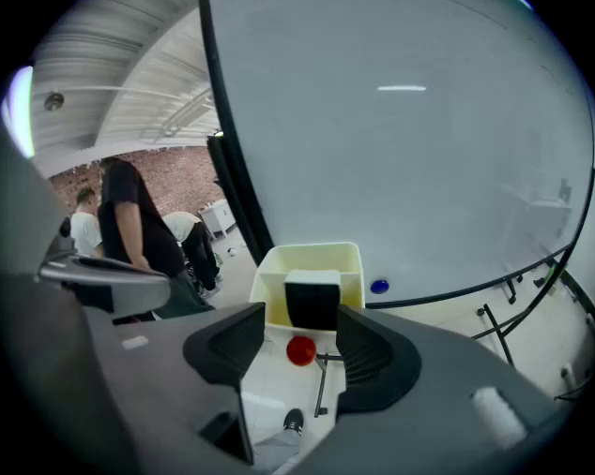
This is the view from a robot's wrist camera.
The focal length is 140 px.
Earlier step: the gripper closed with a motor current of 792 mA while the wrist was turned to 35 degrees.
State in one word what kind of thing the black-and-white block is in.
Box
distance camera the blue magnet seen at [377, 287]
Report lengths in centimeters. Roughly is fine. Number only.
19
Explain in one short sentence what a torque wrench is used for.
A torque wrench is used to tighten a bolt or nut to a set torque.
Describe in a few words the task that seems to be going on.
Handling whiteboard accessories
For the log: distance between the cream whiteboard box seen at [307, 250] and the blue magnet seen at [377, 287]? Report lengths in centimeters. Roughly is fine. Number only.
12
Please estimate how far point [232, 259] lies from point [359, 171]. Report lengths in centimeters. Roughly is fine. Number only.
249
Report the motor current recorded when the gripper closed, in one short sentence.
The motor current was 792 mA when the gripper closed.
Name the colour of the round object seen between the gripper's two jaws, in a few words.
Bright red
